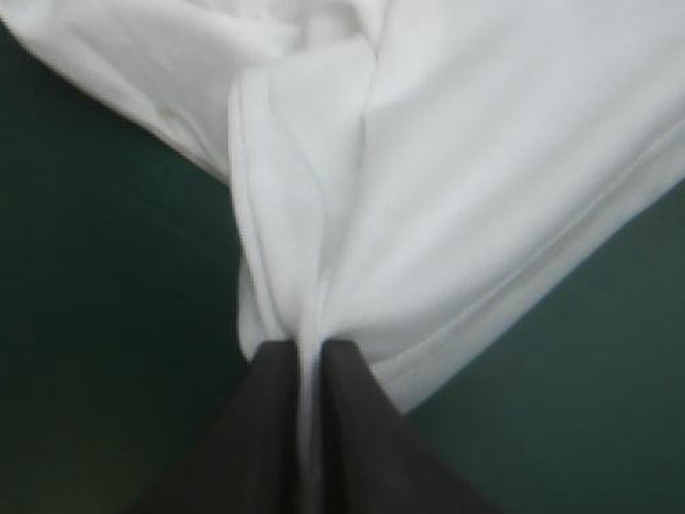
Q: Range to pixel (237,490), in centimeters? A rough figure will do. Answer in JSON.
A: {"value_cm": 7}
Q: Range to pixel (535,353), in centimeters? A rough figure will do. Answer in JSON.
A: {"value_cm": 21}
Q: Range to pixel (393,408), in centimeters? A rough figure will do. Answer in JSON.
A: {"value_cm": 9}
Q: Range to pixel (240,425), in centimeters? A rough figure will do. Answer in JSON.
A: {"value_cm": 9}
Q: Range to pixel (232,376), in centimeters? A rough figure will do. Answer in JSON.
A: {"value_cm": 22}
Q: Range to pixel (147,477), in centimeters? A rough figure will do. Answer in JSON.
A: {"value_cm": 22}
